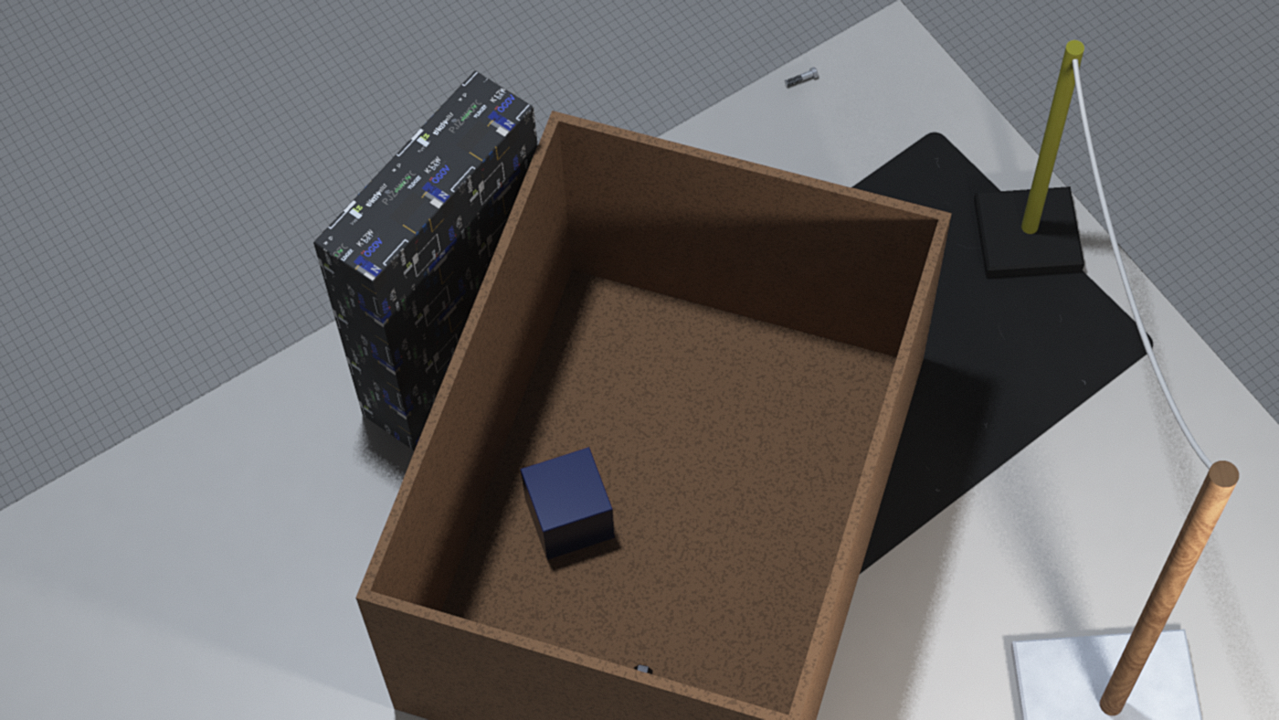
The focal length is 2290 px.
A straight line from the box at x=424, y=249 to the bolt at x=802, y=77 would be 0.48m long.
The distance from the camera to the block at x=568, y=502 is 1.70m.
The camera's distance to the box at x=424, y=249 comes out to 1.60m.
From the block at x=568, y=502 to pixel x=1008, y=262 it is 0.42m.
